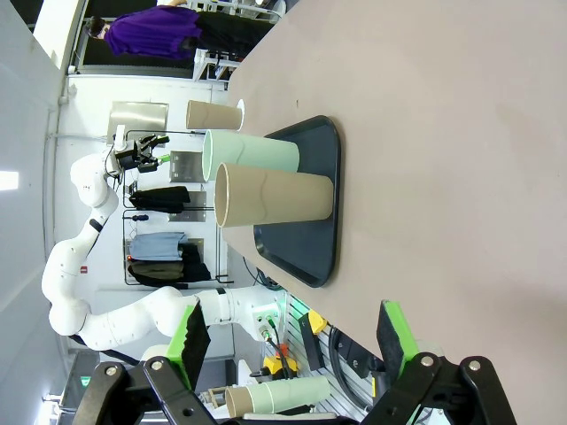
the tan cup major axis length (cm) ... 16.8
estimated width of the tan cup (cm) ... 7.0
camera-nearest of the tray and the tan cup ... tan cup
